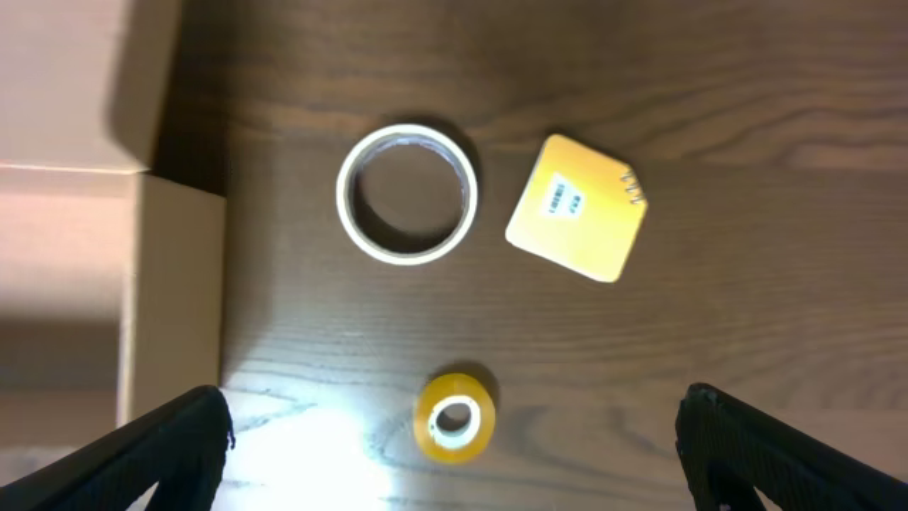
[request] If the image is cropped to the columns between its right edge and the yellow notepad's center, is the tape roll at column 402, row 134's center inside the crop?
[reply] no
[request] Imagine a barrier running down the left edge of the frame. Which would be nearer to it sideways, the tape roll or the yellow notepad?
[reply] the tape roll
